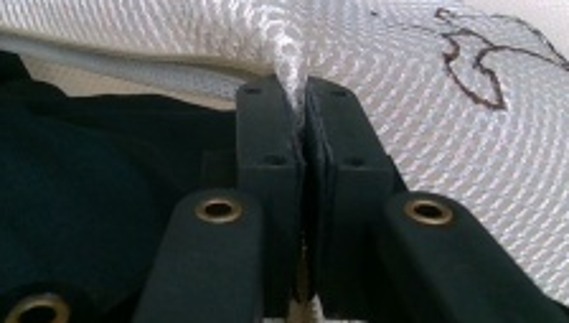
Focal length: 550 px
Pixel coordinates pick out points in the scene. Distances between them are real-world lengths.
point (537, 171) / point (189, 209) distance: 0.142 m
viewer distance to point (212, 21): 0.144 m
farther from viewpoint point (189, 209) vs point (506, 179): point (506, 179)
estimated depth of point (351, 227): 0.084 m
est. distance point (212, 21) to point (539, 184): 0.115 m
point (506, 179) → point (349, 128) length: 0.104 m
